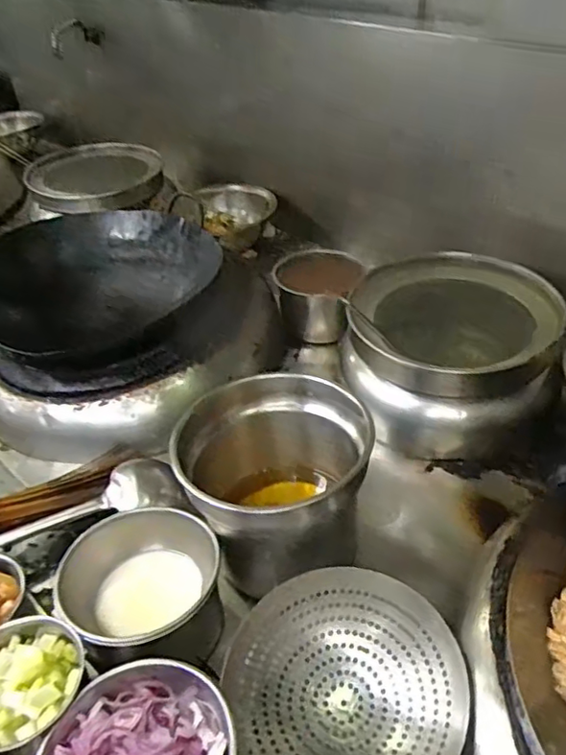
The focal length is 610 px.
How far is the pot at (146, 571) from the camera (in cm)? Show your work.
Edges: (53, 590), (219, 592)
Real size: about 19.8 cm
Size in the image = sqrt((219 - 53)^2 + (592 - 590)^2) = 166 px
Depth = focal length * real size / size in the image = 610 * 19.8 / 166 = 72.8 cm
